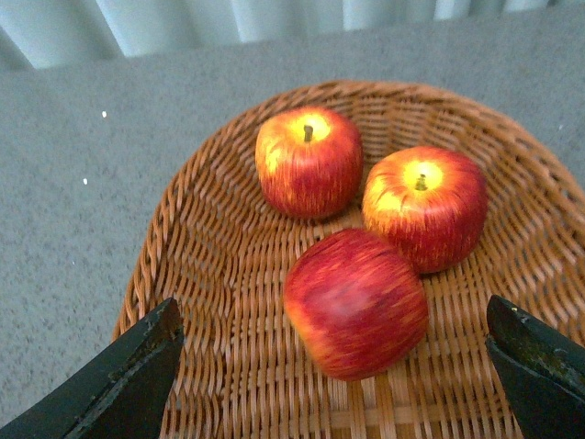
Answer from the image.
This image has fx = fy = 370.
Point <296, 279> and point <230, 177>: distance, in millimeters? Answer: About 117 mm.
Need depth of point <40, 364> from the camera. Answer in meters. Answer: Roughly 0.248 m.
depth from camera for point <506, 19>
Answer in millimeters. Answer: About 422 mm.
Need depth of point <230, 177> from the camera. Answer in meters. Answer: Somewhere near 0.266 m.
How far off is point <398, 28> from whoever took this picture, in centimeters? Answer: I'd estimate 44.3 cm.
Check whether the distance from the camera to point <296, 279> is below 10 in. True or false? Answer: True
